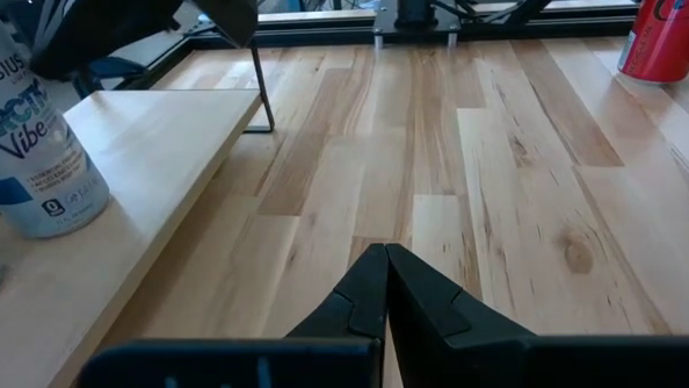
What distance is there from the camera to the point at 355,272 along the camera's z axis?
84 mm

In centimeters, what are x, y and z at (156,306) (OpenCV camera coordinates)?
(-12.3, 7.3, 24.7)

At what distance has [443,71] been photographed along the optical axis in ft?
1.567

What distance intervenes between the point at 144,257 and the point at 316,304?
0.108 metres

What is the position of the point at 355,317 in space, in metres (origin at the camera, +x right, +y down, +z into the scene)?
(0.002, 0.021, 0.064)

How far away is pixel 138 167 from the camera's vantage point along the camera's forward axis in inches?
11.63

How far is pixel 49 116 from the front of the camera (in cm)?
22.0

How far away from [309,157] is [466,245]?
0.171m

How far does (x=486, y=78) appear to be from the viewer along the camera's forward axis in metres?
0.453

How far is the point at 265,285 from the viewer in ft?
0.828

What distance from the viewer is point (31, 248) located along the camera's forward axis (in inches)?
9.30

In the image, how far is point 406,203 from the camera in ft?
0.982

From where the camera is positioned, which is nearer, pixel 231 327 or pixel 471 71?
pixel 231 327

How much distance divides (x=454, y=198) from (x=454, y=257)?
0.201ft

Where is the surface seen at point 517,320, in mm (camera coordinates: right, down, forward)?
(101, 73, 215)

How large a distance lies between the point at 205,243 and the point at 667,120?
0.439 m

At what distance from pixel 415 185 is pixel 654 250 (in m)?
0.170

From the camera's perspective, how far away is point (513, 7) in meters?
0.553

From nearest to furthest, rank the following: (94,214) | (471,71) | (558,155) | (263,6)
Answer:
(94,214) → (558,155) → (471,71) → (263,6)

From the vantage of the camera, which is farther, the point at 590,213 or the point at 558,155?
the point at 558,155

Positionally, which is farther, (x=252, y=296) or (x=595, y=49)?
(x=595, y=49)

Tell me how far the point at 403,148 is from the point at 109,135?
0.267 metres

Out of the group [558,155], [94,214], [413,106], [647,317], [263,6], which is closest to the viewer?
[647,317]
